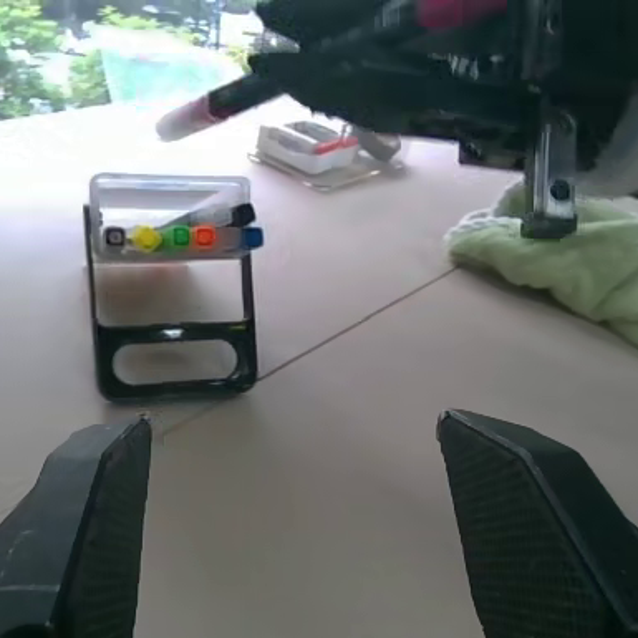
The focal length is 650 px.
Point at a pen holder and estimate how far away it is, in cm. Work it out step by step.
Location: (145, 222)
Edges: (174, 178), (174, 398)
Size in the image = 398 - 178 = 220 px
True size ≈ 11.1 cm
Distance = focal length * true size / size in the image = 650 * 11.1 / 220 = 32.8 cm
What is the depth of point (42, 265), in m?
0.403
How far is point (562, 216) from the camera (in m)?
0.173
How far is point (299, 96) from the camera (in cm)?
18.8
